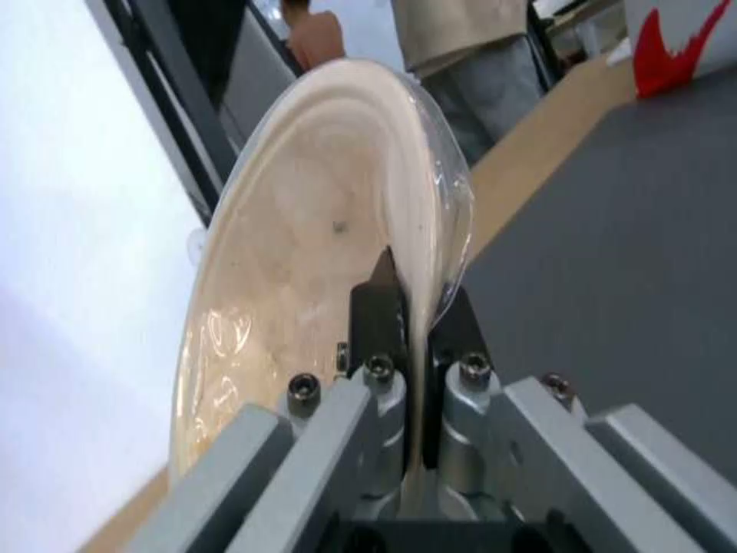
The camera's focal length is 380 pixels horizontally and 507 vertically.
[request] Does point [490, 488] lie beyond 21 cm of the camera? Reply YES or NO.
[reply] NO
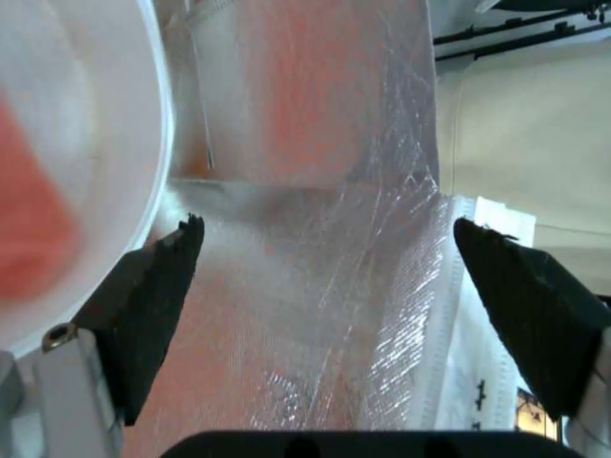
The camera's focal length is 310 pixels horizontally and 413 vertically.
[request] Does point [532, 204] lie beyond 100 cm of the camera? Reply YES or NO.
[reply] NO
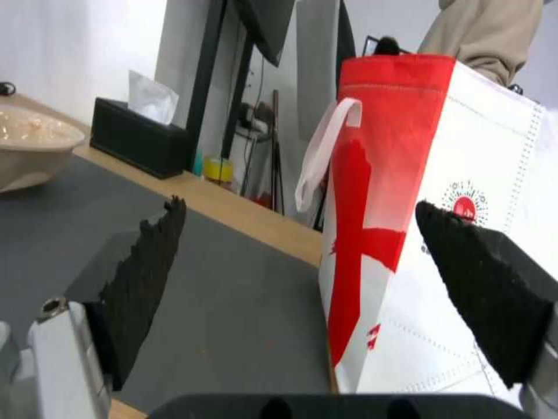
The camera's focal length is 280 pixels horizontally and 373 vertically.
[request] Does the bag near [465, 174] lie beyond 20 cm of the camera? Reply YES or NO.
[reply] YES
